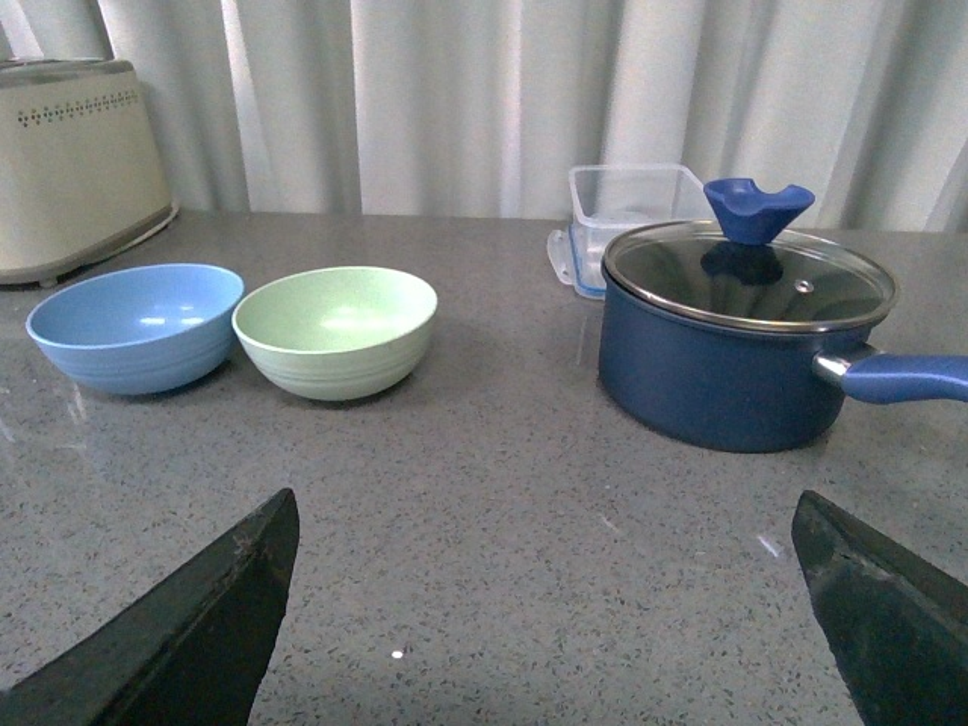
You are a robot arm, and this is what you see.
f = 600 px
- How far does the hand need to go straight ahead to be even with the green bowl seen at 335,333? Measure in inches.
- 13.2 inches
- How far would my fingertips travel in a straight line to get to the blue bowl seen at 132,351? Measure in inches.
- 13.6 inches
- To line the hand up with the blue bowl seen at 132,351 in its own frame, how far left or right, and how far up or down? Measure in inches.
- left 8.7 inches, down 4.0 inches
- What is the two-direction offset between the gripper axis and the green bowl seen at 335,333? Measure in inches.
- left 4.8 inches, down 5.4 inches
